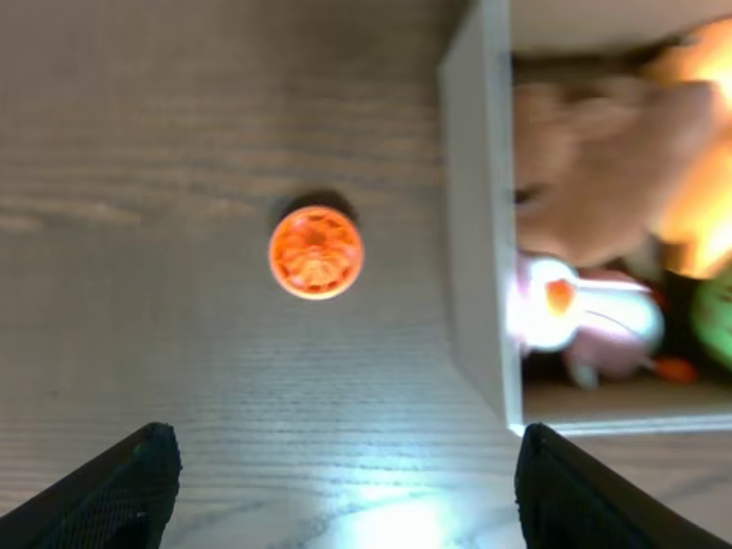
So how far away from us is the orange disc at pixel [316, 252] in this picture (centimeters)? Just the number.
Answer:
27.5
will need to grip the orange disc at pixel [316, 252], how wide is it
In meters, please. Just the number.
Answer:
0.052
